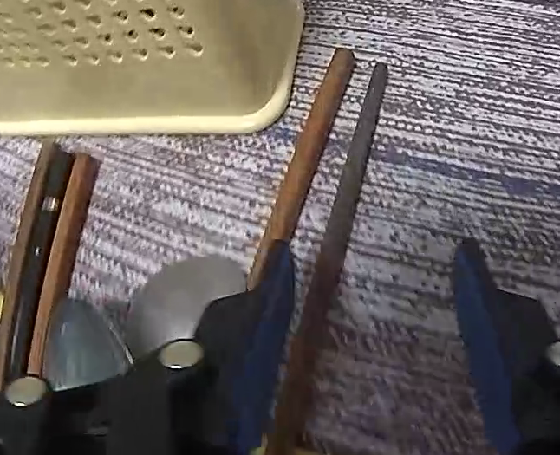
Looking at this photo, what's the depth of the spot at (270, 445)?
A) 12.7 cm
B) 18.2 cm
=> A
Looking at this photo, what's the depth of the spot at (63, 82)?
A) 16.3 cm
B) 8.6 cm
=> A
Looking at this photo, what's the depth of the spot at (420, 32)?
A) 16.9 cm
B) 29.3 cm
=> A
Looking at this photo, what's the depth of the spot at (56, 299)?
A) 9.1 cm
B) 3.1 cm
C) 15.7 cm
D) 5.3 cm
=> C
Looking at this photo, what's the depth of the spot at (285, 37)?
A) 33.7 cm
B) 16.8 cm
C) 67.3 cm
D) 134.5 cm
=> B
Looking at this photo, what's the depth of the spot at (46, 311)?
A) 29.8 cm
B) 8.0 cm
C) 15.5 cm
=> C
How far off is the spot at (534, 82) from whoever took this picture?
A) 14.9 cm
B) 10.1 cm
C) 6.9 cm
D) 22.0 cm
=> A
